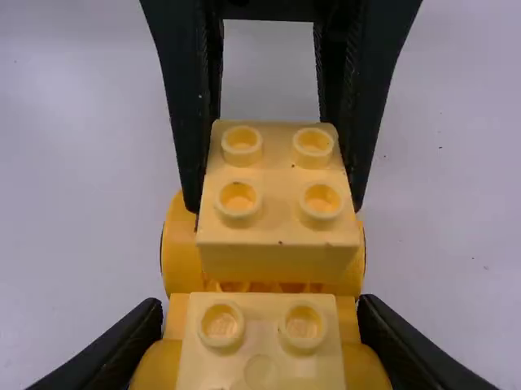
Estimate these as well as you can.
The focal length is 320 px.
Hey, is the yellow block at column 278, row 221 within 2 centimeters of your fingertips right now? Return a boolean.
false
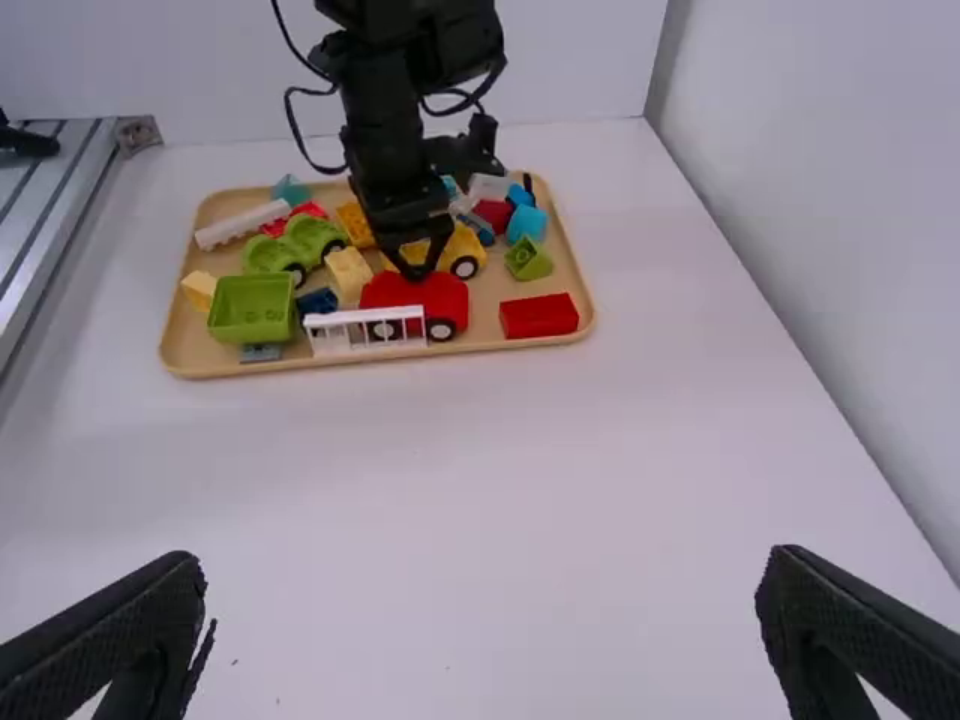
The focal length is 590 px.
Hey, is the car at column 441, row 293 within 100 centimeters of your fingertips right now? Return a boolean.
true
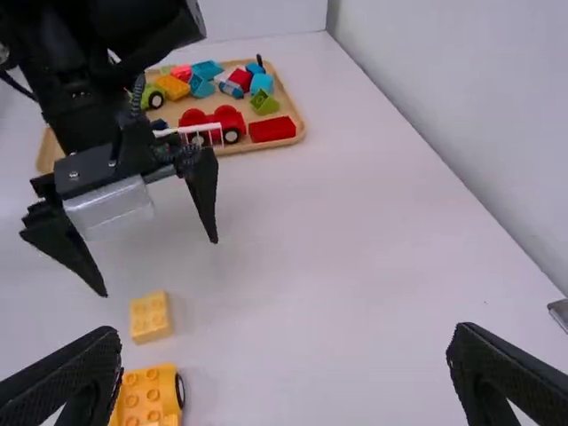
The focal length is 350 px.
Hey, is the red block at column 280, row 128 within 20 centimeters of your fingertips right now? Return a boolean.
false
